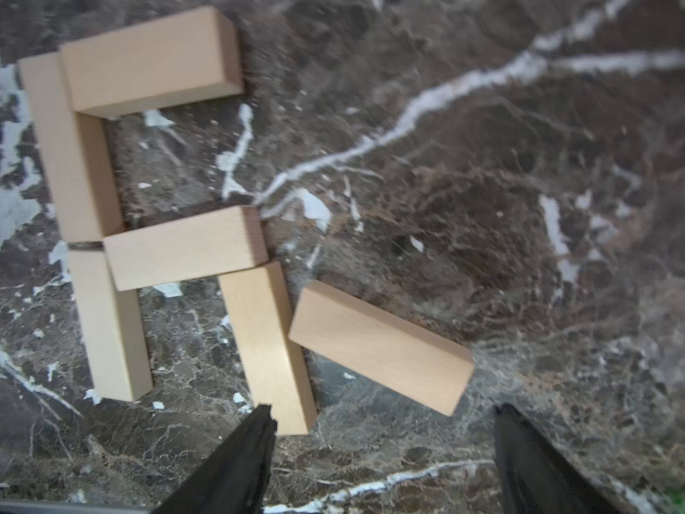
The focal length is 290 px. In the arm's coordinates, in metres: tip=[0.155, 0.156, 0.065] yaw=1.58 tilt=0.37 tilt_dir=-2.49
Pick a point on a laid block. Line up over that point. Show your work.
Laid block: at (409, 359)
Going straight down, the gripper lands at: (405, 353)
Offset right in the picture ≈ 0.002 m
Offset up in the picture ≈ -0.003 m
Picture right, in the arm's axes = (cos(yaw), sin(yaw)) = (cos(1.58), sin(1.58)) = (-0.009, 1.000)
Picture up, in the arm's axes = (-sin(yaw), cos(yaw)) = (-1.000, -0.009)
Move = offset right × picture right + offset up × picture up = 0.002 × (-0.009, 1.000) + (-0.003) × (-1.000, -0.009) = (0.003, 0.002) m
Goal = tip + move = (0.155, 0.156) + (0.003, 0.002) = (0.158, 0.158) m
Distance to move = √(0.003² + 0.002²) = 0.004 m
Already lined up (within 0.02 m)? 0.004 < 0.02, so yes
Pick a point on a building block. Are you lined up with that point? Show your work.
Building block: at (255, 295)
Going straight down, the gripper lands at: (405, 353)
Offset right in the picture ≈ -0.078 m
Offset up in the picture ≈ 0.023 m
Picture right, in the arm's axes = (cos(yaw), sin(yaw)) = (cos(1.58), sin(1.58)) = (-0.009, 1.000)
Picture up, in the arm's axes = (-sin(yaw), cos(yaw)) = (-1.000, -0.009)
Move = offset right × picture right + offset up × picture up = -0.078 × (-0.009, 1.000) + 0.023 × (-1.000, -0.009) = (-0.022, -0.078) m
Goal = tip + move = (0.155, 0.156) + (-0.022, -0.078) = (0.133, 0.078) m
Distance to move = √((-0.022)² + (-0.078)²) = 0.081 m
Lined up (within 0.02 m)? 0.081 ≥ 0.02, so no
